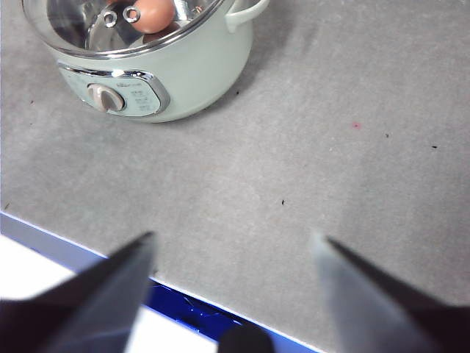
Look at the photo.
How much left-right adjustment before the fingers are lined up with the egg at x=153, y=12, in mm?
left: 100 millimetres
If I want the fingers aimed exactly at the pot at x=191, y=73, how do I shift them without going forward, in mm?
left: 52 millimetres and up: 46 millimetres
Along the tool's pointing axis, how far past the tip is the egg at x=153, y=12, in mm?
310 millimetres
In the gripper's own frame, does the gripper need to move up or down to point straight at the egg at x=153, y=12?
up
